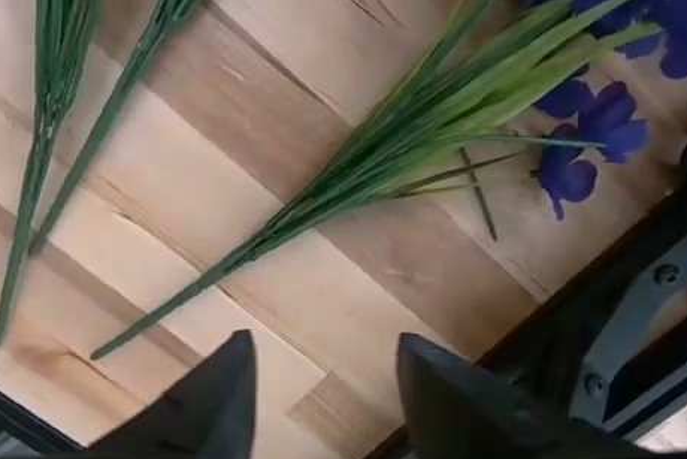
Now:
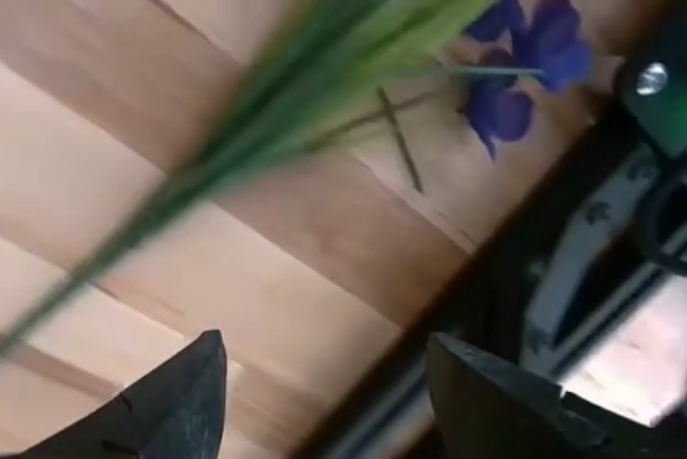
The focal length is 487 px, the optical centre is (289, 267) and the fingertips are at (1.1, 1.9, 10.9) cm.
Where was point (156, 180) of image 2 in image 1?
[275, 208]
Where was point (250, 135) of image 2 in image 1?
[351, 180]
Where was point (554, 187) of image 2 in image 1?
[626, 248]
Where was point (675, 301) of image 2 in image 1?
out of view
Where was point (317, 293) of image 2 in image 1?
[394, 318]
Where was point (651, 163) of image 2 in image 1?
out of view
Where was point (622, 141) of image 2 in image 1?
out of view
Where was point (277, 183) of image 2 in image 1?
[369, 220]
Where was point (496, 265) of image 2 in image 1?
[563, 311]
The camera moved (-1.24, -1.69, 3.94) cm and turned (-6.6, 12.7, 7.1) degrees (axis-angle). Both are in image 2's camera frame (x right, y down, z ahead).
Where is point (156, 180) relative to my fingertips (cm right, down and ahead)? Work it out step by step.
Same point in image 1: (275, 208)
Lens distortion: small
Without the rotation = (275, 208) rotated by (6.6, -12.7, -7.1) degrees = (152, 156)
Disparity in y = 156 - 180 = -24 px
Pixels from centre = 156 - 267 = -111 px
Depth = (focal length * move down - pixels from centre * move ahead) / disparity = (487 * (-1.69) - (-111) * 3.94) / (-24) = (-823.03 - (-437.34)) / (-24) = -385.69 / (-24) = 16.1 cm
Right of the camera = (x - centre x) * depth / focal length = (156 - 289) * 16.1 / 487 = -4.4 cm
Down from the camera = (y - centre y) * depth / focal length = (180 - 267) * 16.1 / 487 = -2.9 cm
Offset = (right, down, depth) - fingertips = (-4.4, -2.9, 16.1) - (1.1, 1.9, 10.9) = (-5.5, -4.8, 5.2) cm
Between the fingers? no
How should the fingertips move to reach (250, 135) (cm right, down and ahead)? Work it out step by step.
Same point in image 1: (351, 180)
Lens distortion: small
Without the rotation = (351, 180) rotated by (6.6, -12.7, -7.1) degrees = (228, 120)
Disparity in x = 228 - 250 = -22 px
Pixels from centre = 228 - 289 = -61 px
Depth = (focal length * move right - pixels from centre * move ahead) / disparity = (487 * (-1.24) - (-61) * 3.94) / (-22) = (-603.88 - (-240.34)) / (-22) = -363.54 / (-22) = 16.5 cm
Right of the camera = (x - centre x) * depth / focal length = (250 - 289) * 16.5 / 487 = -1.3 cm
Down from the camera = (y - centre y) * depth / focal length = (135 - 267) * 16.5 / 487 = -4.5 cm
Offset = (right, down, depth) - fingertips = (-1.3, -4.5, 16.5) - (1.1, 1.9, 10.9) = (-2.4, -6.4, 5.6) cm
Between the fingers? no
